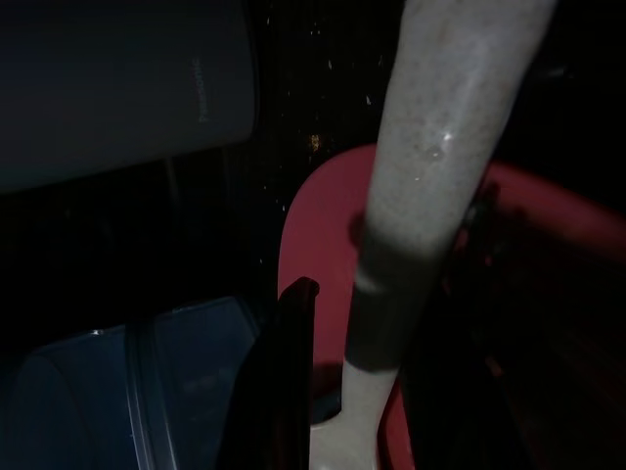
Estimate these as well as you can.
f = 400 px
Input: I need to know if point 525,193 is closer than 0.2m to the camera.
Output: Yes
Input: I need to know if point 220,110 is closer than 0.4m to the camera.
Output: Yes
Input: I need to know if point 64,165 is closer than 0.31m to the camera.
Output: Yes
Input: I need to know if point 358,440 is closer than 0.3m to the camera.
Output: Yes
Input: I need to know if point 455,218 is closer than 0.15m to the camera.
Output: Yes
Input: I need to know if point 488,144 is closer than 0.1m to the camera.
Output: Yes
